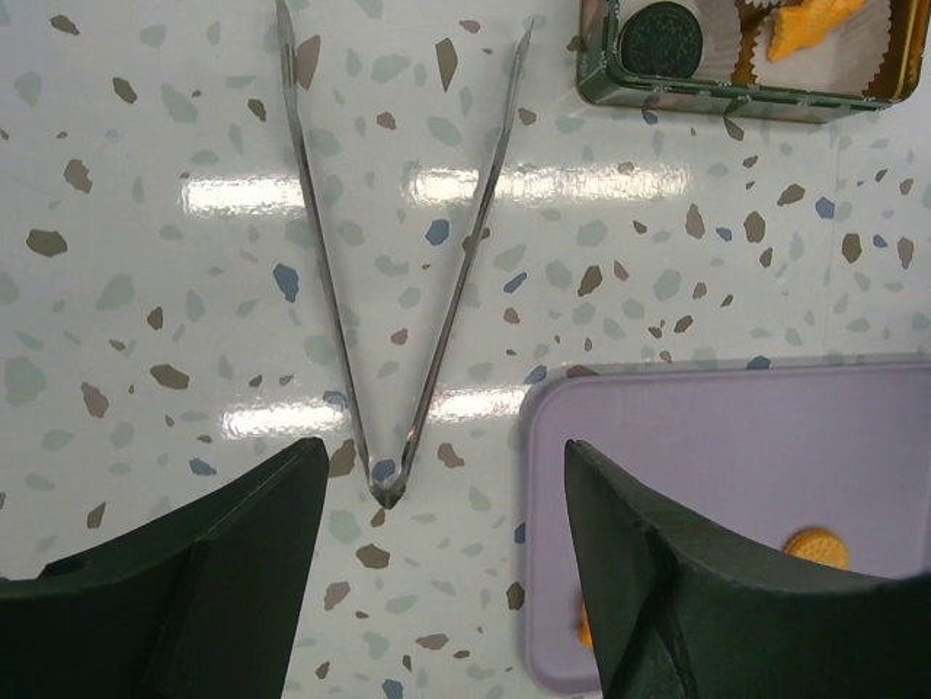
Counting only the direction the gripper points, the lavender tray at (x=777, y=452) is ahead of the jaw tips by 12cm.
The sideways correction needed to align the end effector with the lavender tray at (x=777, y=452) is 21cm right.
